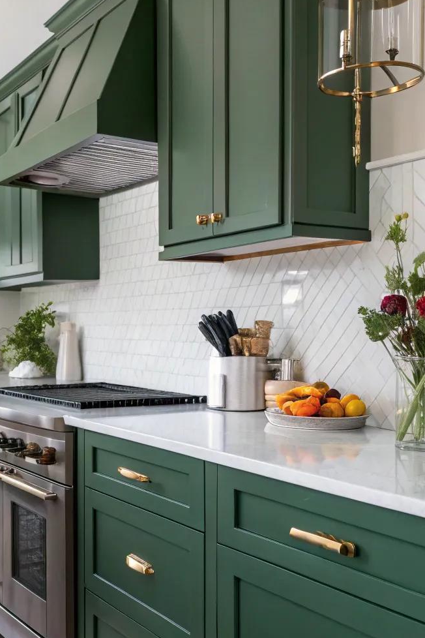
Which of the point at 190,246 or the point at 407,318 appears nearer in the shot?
the point at 407,318

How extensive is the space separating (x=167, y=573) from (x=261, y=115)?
132 cm

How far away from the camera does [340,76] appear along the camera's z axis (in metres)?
2.09

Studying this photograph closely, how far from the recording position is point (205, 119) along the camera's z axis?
246cm

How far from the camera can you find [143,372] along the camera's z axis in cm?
347

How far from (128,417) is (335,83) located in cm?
117

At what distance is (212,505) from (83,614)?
2.85 feet

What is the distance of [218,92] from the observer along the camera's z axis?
2386mm

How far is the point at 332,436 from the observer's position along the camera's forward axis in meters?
1.96

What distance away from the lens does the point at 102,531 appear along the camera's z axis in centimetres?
221

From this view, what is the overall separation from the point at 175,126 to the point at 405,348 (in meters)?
1.30

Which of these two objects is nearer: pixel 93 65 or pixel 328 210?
pixel 328 210

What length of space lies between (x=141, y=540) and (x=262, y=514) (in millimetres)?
577

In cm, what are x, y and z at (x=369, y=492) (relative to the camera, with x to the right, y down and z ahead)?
(27, 30, 127)

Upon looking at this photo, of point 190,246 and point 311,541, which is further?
point 190,246

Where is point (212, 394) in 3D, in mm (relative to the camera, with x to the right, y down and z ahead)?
(1, 260, 2532)

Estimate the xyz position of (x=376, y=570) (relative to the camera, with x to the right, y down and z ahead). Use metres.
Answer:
(0.29, 0.44, 1.28)

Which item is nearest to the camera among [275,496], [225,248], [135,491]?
[275,496]

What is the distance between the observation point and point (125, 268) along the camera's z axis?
366 cm

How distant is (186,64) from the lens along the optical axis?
101 inches

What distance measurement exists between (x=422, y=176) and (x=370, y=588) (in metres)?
1.22

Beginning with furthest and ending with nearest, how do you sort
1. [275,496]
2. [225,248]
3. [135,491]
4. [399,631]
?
[225,248]
[135,491]
[275,496]
[399,631]

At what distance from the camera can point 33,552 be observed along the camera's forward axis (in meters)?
2.57
